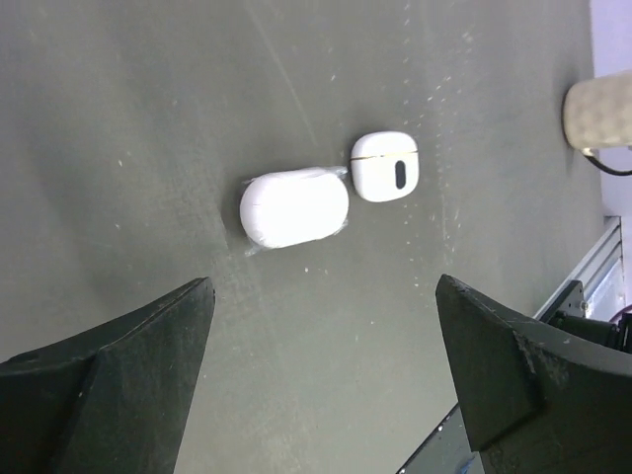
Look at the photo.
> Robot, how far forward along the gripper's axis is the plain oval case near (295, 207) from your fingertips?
62 millimetres
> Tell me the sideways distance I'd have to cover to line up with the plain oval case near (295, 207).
15 millimetres to the left
